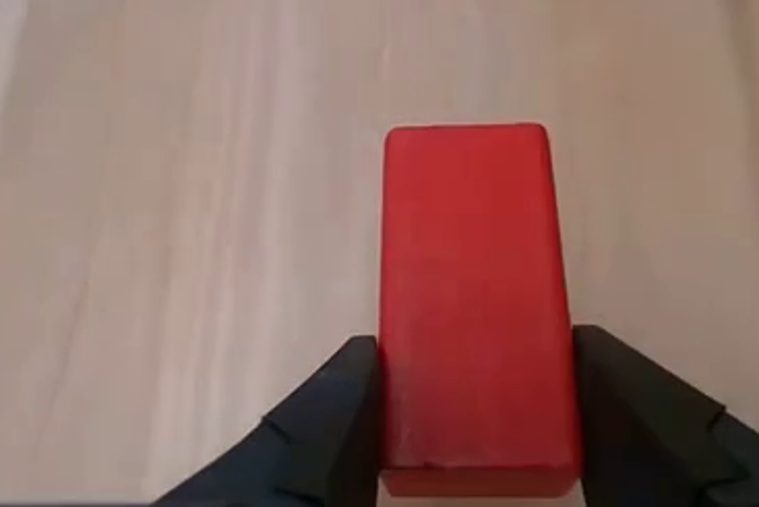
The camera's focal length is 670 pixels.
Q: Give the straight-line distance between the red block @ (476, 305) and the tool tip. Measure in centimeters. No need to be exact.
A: Around 2 cm.
